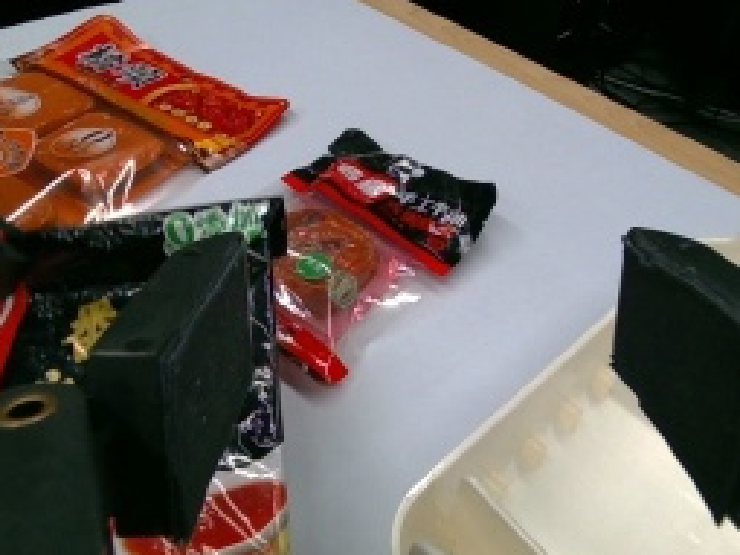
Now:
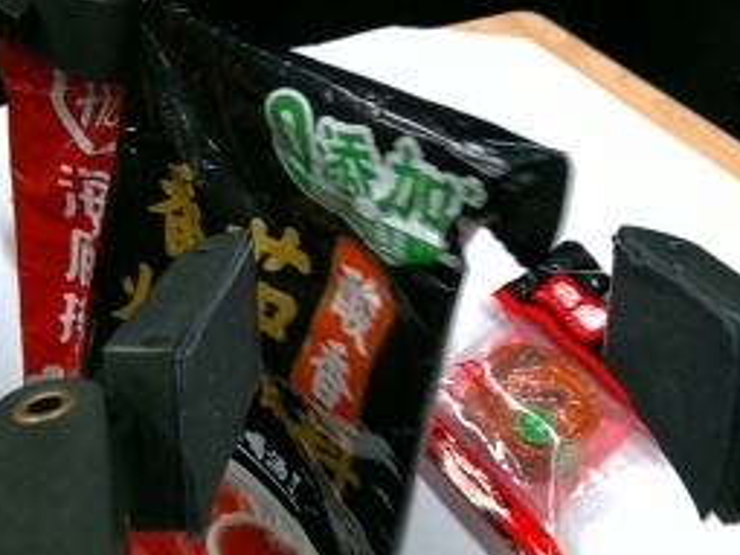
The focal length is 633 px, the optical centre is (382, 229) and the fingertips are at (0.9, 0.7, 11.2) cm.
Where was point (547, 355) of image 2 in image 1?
[326, 215]
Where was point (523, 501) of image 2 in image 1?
[305, 327]
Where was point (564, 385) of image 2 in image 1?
[341, 234]
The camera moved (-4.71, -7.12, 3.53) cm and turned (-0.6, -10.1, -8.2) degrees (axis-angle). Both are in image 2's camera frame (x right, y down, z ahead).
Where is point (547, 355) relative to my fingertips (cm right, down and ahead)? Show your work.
Same point in image 1: (326, 215)
Lens distortion: small
Without the rotation = (326, 215) rotated by (0.6, 10.1, 8.2) degrees = (441, 209)
Disparity in y = 209 − 355 = -146 px
Pixels from centre = 209 − 229 = -20 px
Depth = (focal length × move down − pixels from centre × move ahead) / disparity = (633 × (-7.12) − (-20) × 3.53) / (-146) = (-4506.96 − (-70.6)) / (-146) = -4436.36 / (-146) = 30.4 cm
Right of the camera = (x − centre x) × depth / focal length = (547 − 382) × 30.4 / 633 = 7.9 cm
Down from the camera = (y − centre y) × depth / focal length = (355 − 229) × 30.4 / 633 = 6.1 cm
From the fingertips = (right, down, depth) − fingertips = (7.9, 6.1, 30.4) − (0.9, 0.7, 11.2) = (7.0, 5.4, 19.2) cm
Is that point where the fingertips would close? no
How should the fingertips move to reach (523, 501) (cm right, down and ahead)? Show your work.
Same point in image 1: (305, 327)
Lens distortion: small
Without the rotation = (305, 327) rotated by (0.6, 10.1, 8.2) degrees = (404, 316)
Disparity in y = 316 − 501 = -185 px
Pixels from centre = 316 − 229 = 87 px
Depth = (focal length × move down − pixels from centre × move ahead) / disparity = (633 × (-7.12) − 87 × 3.53) / (-185) = (-4506.96 − 307.11) / (-185) = -4814.07 / (-185) = 26.0 cm
Right of the camera = (x − centre x) × depth / focal length = (523 − 382) × 26.0 / 633 = 5.8 cm
Down from the camera = (y − centre y) × depth / focal length = (501 − 229) × 26.0 / 633 = 11.2 cm
From the fingertips = (right, down, depth) − fingertips = (5.8, 11.2, 26.0) − (0.9, 0.7, 11.2) = (4.9, 10.5, 14.8) cm
Is that point where the fingertips would close? no
